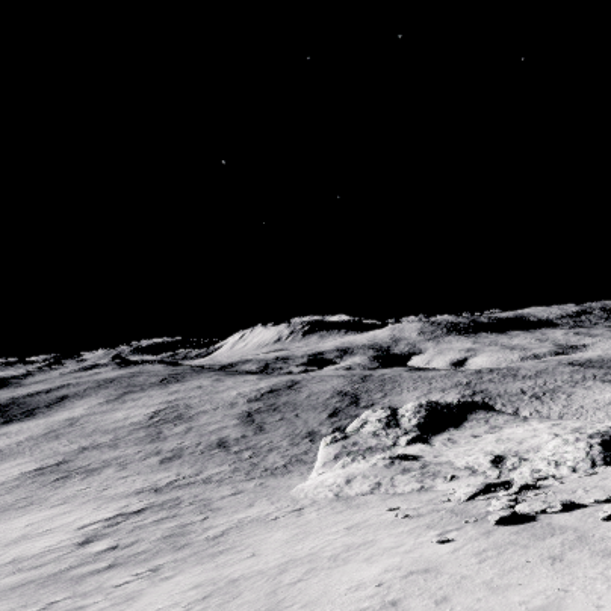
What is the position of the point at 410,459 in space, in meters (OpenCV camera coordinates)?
(7.69, 11.68, 35.60)

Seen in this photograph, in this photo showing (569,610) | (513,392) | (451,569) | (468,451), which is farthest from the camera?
(513,392)

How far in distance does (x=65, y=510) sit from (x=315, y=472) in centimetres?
2077

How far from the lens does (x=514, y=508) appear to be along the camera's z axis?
1732 centimetres

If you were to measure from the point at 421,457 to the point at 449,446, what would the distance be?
11.4 feet

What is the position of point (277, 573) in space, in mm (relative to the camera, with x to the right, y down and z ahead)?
(-894, 8569, 14410)

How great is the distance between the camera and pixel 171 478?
44940 millimetres

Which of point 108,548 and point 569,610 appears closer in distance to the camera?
point 569,610

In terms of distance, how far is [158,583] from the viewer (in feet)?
51.0

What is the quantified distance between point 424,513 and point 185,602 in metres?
11.5

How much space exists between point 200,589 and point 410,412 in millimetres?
37819

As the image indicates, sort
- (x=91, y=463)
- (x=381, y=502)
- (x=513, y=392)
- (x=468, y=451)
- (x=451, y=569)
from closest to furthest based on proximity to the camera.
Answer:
(x=451, y=569), (x=381, y=502), (x=468, y=451), (x=91, y=463), (x=513, y=392)

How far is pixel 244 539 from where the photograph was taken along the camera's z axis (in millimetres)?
20650

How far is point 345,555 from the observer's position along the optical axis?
50.2 ft

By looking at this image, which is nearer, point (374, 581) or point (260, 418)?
point (374, 581)

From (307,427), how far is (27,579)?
49551 mm

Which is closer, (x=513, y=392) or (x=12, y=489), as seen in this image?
(x=12, y=489)

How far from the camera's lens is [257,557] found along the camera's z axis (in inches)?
669

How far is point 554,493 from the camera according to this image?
1926 cm

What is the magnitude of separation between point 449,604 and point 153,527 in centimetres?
2158

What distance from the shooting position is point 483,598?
9.87 metres

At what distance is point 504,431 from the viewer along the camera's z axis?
4078 centimetres

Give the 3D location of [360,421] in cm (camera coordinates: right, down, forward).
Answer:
(568, 1262, 5063)
